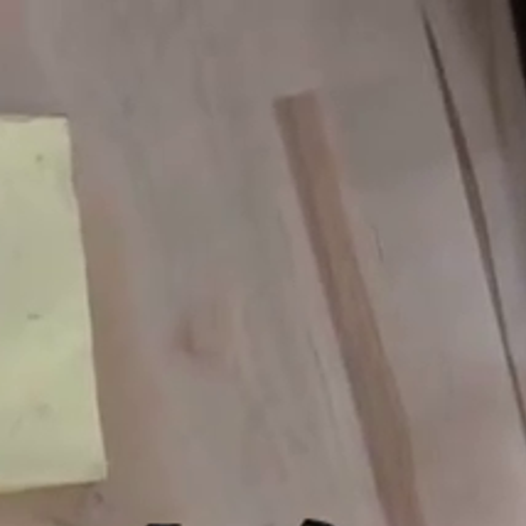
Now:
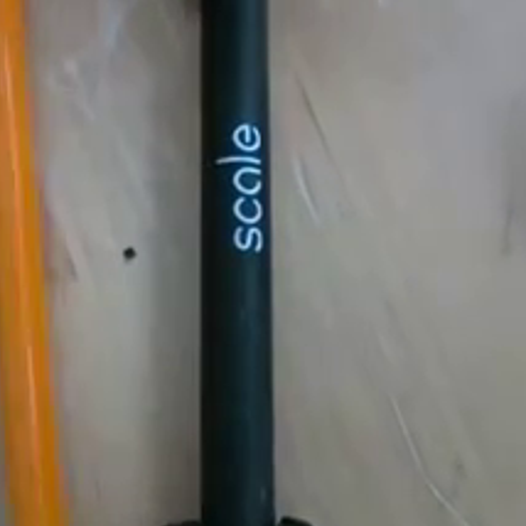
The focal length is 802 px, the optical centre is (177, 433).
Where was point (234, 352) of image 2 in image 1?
out of view
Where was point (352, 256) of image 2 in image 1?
out of view
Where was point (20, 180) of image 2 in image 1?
out of view
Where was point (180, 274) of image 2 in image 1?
out of view
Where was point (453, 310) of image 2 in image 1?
out of view
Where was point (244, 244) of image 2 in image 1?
out of view
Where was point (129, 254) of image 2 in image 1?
out of view
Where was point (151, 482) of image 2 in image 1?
out of view
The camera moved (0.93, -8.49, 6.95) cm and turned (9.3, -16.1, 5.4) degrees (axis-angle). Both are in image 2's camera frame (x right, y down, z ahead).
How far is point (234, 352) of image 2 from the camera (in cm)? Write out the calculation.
Match in image 1: out of view, so can't triangulate
Depth by eye ≈ 10.6 cm
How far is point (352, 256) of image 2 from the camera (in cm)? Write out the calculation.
Match in image 1: out of view, so can't triangulate
Depth by eye ≈ 11.6 cm
